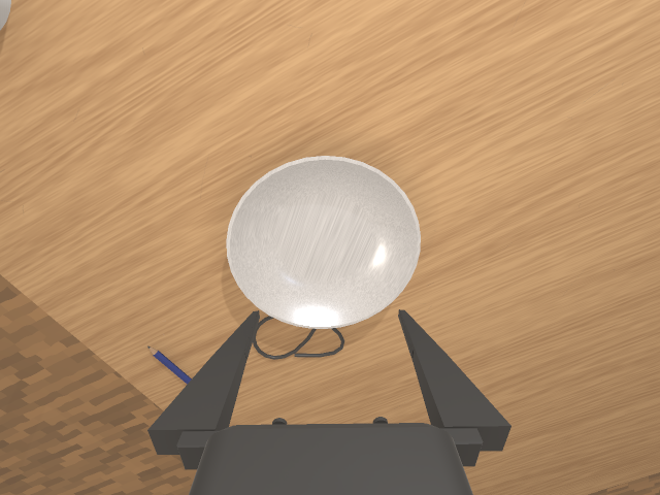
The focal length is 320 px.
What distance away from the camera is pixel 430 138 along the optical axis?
283 millimetres

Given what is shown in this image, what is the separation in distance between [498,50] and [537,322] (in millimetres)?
308

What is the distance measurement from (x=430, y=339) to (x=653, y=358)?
48.7 centimetres

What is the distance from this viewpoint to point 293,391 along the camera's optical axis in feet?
1.373

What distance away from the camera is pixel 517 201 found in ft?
1.037

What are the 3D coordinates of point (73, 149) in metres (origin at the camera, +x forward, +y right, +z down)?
(0.268, -0.215, -0.083)

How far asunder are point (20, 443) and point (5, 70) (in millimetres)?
1948

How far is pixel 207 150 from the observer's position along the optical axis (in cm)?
27.5

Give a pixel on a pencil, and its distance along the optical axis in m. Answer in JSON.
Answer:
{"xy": [169, 365], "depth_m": 0.375}

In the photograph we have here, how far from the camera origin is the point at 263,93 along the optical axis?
25.8 centimetres

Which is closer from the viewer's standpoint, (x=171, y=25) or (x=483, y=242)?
(x=171, y=25)

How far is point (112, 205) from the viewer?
0.957 ft

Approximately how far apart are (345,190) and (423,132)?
84mm

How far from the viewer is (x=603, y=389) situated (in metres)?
0.459

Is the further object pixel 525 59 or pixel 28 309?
pixel 28 309

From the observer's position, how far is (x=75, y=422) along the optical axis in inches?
55.00

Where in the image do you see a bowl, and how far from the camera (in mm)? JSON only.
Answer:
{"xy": [323, 242], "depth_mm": 318}

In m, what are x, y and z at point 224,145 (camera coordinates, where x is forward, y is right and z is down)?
(0.274, -0.091, -0.087)

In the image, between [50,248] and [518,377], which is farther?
[518,377]
